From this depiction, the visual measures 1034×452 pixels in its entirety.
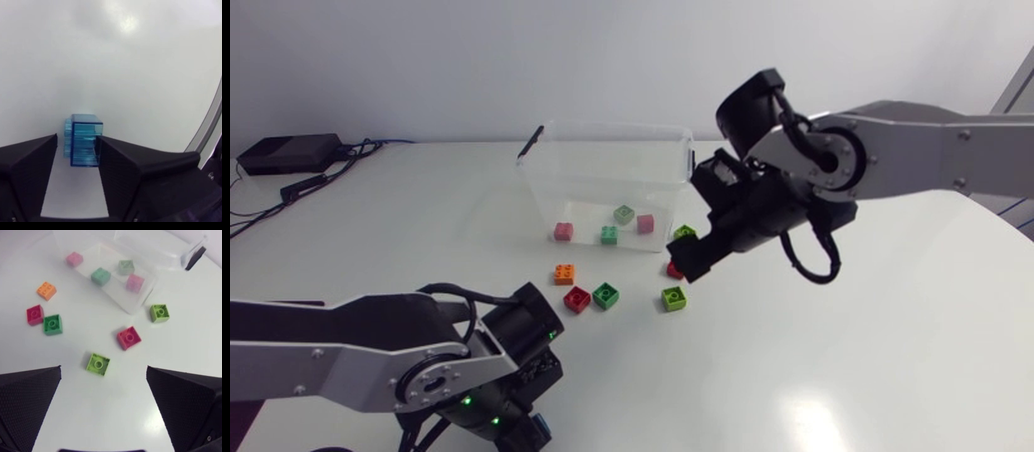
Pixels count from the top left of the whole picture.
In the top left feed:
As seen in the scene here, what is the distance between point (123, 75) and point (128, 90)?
0.045 ft

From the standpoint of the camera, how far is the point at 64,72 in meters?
0.105

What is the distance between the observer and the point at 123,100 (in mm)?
123

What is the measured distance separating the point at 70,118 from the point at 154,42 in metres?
0.109

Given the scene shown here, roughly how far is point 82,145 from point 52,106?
42 mm

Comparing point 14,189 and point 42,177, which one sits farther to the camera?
point 42,177

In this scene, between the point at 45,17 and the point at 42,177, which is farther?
the point at 45,17

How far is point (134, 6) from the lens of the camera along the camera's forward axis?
115 mm

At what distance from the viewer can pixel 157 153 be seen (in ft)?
0.200

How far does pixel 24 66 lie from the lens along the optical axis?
9.5cm

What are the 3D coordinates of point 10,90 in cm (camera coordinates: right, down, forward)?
(-8.2, -1.7, 9.4)

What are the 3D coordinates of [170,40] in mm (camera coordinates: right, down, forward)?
(70, -74, 131)

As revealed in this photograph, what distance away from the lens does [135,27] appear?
0.388ft

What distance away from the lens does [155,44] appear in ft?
0.414

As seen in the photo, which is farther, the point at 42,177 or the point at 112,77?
the point at 112,77

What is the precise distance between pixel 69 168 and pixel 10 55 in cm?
11.5

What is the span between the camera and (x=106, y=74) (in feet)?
0.379

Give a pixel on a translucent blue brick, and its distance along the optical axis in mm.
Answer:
(86, 141), 90 mm
